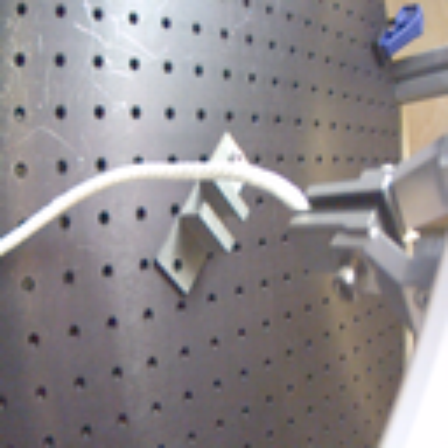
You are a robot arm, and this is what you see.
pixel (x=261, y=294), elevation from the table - 0.0 centimeters.
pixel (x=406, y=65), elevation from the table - 1.8 centimeters.
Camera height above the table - 22.2 centimeters.
